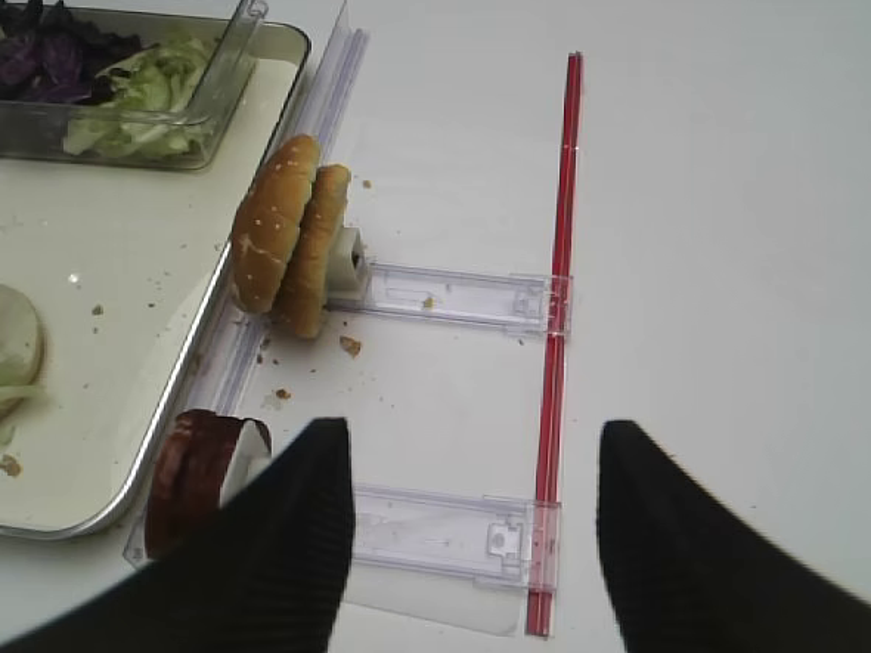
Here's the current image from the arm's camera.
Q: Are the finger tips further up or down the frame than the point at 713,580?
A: Up.
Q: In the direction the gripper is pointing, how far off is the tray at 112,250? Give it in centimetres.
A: About 29.5 centimetres.
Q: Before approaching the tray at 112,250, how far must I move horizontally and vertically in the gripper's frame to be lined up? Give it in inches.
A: 8.1 inches to the left and 2.6 inches down.
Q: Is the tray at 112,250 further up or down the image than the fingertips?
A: Up.
